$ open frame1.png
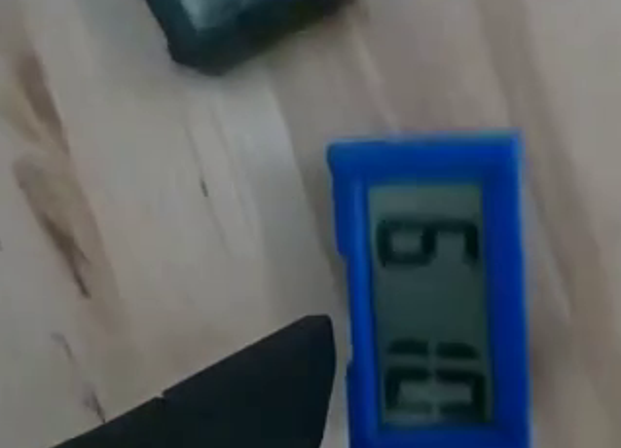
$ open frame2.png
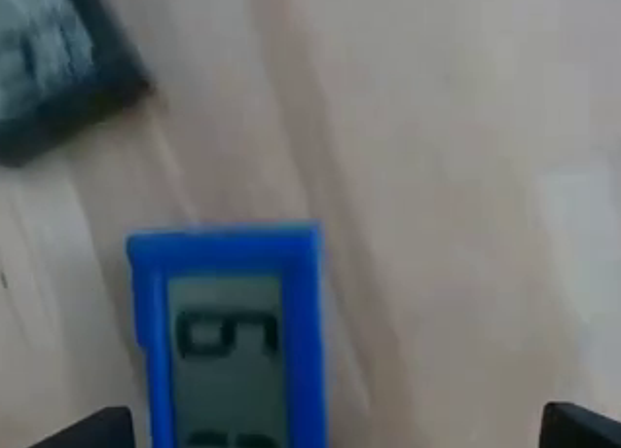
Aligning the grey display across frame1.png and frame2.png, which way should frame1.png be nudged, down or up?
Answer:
down
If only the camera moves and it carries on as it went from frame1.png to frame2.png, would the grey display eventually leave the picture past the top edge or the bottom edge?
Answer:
the bottom edge
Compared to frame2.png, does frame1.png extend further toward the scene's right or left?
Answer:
left
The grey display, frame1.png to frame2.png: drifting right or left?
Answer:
left
